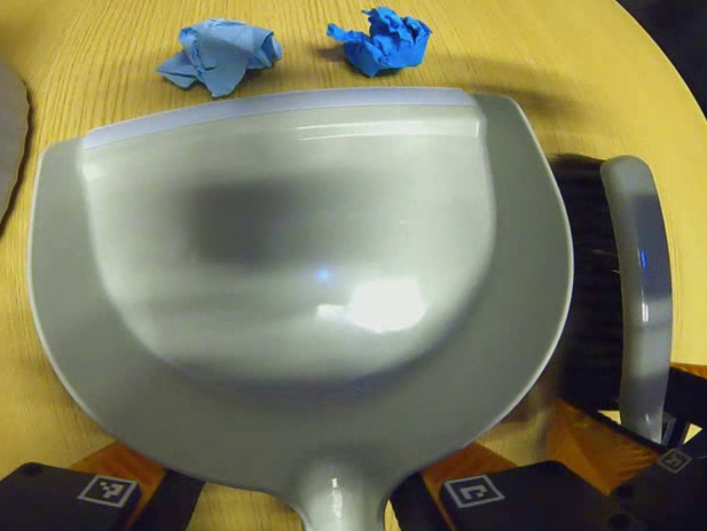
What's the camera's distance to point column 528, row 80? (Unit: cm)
About 16.0cm.
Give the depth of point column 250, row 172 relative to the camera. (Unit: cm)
Its depth is about 13.0cm.
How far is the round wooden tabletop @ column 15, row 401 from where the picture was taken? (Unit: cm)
I'd estimate 11.5cm.
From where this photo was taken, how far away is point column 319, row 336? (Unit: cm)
Depth: 13.5cm.
